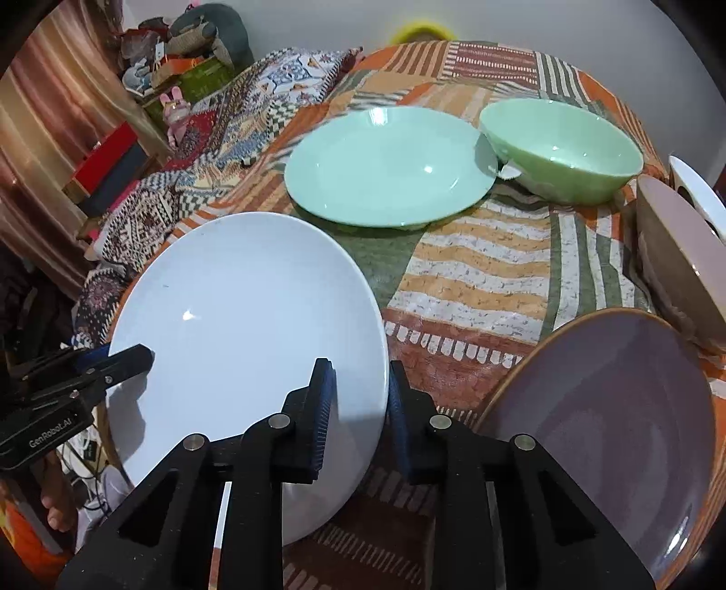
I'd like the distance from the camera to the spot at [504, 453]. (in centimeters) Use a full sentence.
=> The spot at [504, 453] sits 6.4 centimeters from the camera.
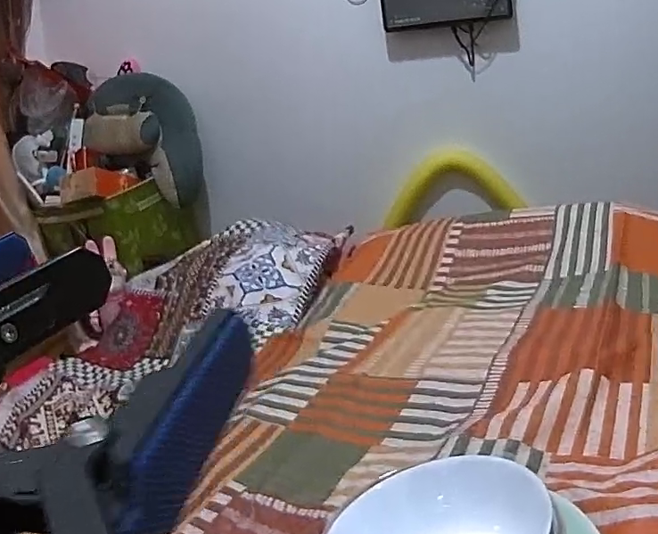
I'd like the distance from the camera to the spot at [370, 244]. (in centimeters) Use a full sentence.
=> The spot at [370, 244] sits 112.0 centimeters from the camera.
